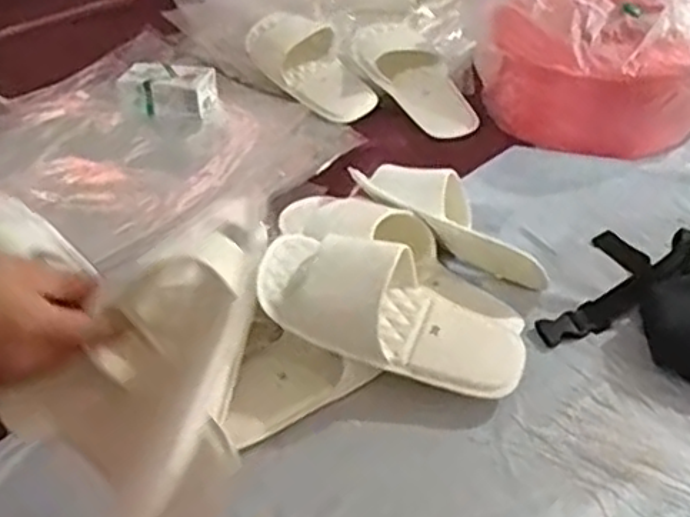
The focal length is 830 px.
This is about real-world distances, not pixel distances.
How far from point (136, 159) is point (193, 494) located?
0.463 meters

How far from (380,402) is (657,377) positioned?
9.45 inches

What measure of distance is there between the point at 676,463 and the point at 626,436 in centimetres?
4.3

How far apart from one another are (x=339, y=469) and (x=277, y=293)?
15.6cm

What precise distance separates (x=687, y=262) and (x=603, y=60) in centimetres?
27.7

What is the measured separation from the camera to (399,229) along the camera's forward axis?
0.752 m

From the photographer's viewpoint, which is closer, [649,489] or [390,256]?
[649,489]

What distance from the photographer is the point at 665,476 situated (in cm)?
61.9

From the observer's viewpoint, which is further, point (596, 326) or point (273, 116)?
point (273, 116)

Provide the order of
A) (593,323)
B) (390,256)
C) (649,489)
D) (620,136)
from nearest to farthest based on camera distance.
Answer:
(649,489)
(390,256)
(593,323)
(620,136)

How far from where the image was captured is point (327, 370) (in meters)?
0.720

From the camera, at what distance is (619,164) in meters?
0.946

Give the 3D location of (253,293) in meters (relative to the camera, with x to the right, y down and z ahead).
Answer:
(-0.075, 0.029, 0.705)

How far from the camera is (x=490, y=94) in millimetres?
1016

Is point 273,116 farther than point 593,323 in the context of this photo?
Yes

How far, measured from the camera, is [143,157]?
38.31 inches

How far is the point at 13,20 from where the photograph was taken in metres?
1.294

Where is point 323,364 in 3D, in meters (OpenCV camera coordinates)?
(-0.017, 0.091, 0.725)

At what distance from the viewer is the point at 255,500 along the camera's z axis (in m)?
0.629

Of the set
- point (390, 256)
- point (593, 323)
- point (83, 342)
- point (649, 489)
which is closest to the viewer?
point (83, 342)

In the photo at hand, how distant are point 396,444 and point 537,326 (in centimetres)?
17.8

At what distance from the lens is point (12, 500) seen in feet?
2.170

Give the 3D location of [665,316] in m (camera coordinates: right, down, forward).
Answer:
(0.282, 0.051, 0.709)
